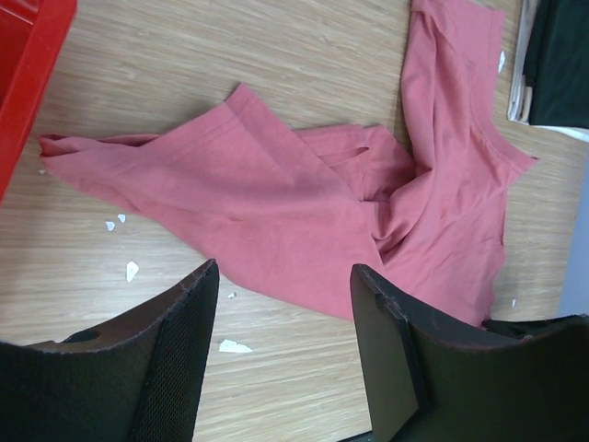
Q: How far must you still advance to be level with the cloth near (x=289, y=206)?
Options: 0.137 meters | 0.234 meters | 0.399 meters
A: 0.137 meters
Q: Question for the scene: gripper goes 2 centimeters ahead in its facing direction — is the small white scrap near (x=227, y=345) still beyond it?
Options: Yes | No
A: Yes
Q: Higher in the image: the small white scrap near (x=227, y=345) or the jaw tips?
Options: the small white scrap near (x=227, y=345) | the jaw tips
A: the jaw tips
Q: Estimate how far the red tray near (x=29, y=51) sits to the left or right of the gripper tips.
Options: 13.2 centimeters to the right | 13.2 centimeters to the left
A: 13.2 centimeters to the left
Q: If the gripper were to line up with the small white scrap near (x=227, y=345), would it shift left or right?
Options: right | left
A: left
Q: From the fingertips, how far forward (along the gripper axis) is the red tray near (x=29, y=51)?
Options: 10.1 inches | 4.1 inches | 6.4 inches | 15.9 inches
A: 4.1 inches
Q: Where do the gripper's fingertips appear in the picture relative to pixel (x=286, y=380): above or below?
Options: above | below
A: above
